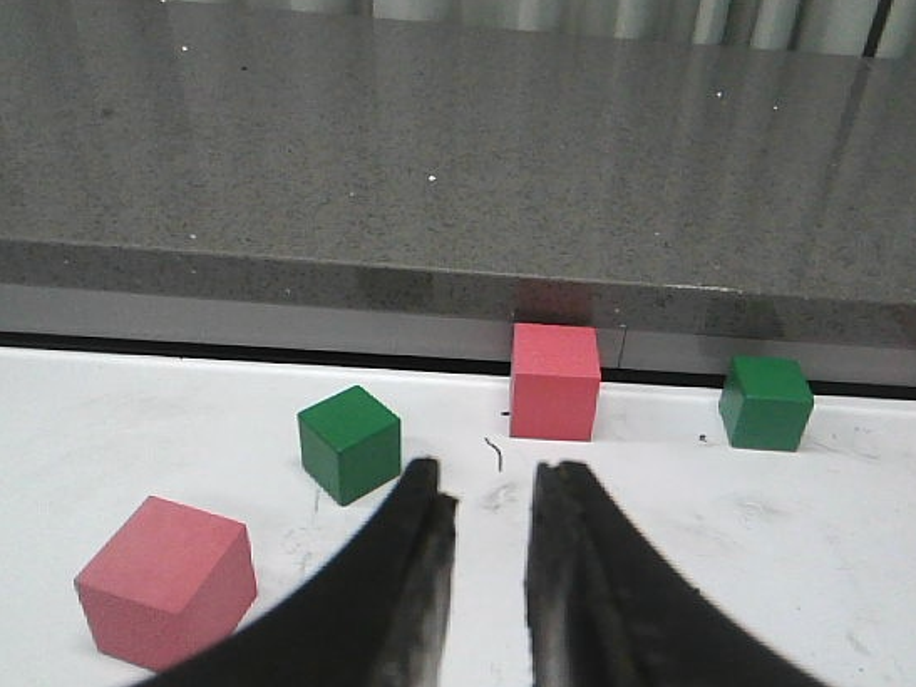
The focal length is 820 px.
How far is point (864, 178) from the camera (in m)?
0.779
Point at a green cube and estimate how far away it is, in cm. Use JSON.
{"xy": [350, 434], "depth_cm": 51.2}
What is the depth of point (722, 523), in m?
0.539
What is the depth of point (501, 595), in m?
0.481
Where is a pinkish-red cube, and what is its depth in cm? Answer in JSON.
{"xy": [168, 585], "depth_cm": 40.3}
